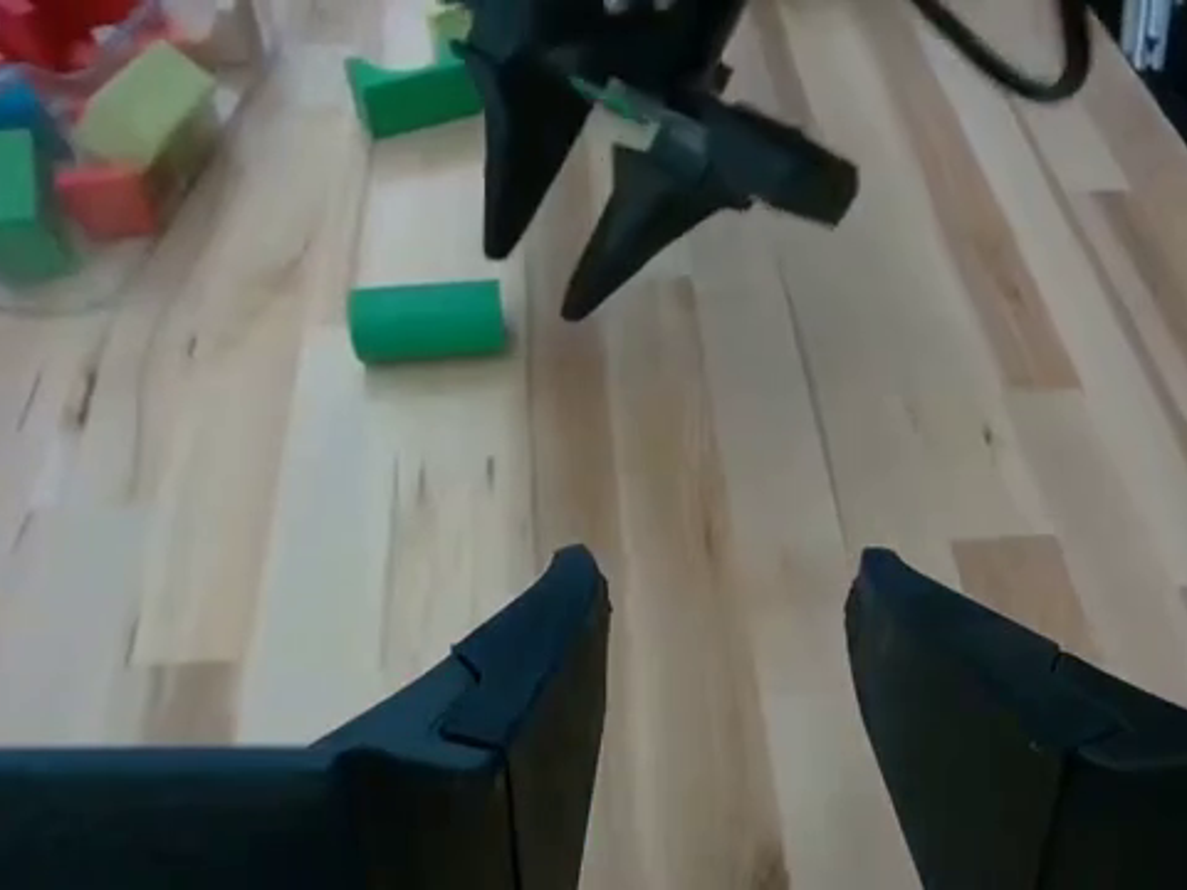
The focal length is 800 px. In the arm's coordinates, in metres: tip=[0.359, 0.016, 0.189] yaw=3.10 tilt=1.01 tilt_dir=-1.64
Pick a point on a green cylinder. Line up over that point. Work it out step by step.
Green cylinder: pixel (421, 322)
Going straight down, the gripper lands at: (664, 863)
Gap right in the picture ≈ -0.100 m
Gap up in the picture ≈ 0.191 m
Picture right, in the arm's axes = (cos(yaw), sin(yaw)) = (cos(3.10), sin(3.10)) = (-0.999, 0.042)
Picture up, in the arm's axes = (-sin(yaw), cos(yaw)) = (-0.042, -0.999)
Move = gap right × picture right + gap up × picture up = -0.100 × (-0.999, 0.042) + 0.191 × (-0.042, -0.999) = (0.092, -0.195) m
Target = tip + move = (0.359, 0.016) + (0.092, -0.195) = (0.451, -0.179) m
Length of the move = √(0.092² + (-0.195)²) = 0.216 m
Already lined up (within 0.02 m)? 0.216 ≥ 0.02, so no
